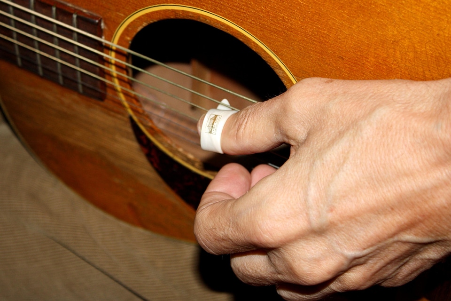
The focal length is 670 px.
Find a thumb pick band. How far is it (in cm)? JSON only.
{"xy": [214, 127], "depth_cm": 28.9}
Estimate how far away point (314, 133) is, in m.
0.256
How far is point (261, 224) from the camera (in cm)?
25.6
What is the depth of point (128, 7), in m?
0.319
